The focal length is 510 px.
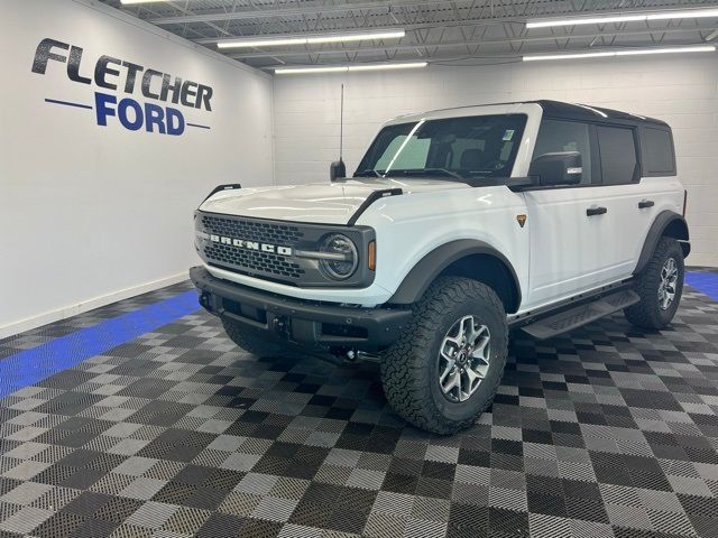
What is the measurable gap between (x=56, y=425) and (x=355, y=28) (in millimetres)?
5769

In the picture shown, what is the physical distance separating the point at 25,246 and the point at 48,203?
48 centimetres

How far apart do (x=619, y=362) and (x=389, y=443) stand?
2062mm

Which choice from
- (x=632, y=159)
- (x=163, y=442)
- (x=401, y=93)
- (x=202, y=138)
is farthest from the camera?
(x=401, y=93)

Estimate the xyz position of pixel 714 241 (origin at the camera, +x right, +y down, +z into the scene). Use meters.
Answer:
(5.56, -0.43, 8.01)

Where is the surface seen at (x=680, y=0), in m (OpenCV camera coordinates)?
(3.68, -3.08, 5.85)

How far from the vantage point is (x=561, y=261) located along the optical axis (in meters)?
3.21

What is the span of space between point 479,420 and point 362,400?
0.69 m

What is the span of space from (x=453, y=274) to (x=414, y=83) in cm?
670

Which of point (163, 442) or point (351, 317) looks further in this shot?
point (163, 442)

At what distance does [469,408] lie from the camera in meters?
2.65

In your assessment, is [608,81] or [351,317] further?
[608,81]

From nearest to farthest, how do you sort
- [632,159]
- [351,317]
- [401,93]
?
[351,317] < [632,159] < [401,93]

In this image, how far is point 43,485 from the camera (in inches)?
87.0

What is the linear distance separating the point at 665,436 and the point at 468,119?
217cm

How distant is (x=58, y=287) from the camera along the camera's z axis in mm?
5020

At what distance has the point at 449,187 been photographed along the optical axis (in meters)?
2.66

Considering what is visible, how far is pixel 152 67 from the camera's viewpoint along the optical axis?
20.4 feet

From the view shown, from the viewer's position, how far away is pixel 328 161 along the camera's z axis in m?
9.24

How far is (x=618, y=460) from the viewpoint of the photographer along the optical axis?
7.80 ft

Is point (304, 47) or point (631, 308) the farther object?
point (304, 47)

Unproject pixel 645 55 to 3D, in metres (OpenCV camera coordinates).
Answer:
(4.36, -3.25, 7.78)

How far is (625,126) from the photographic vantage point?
3959 millimetres
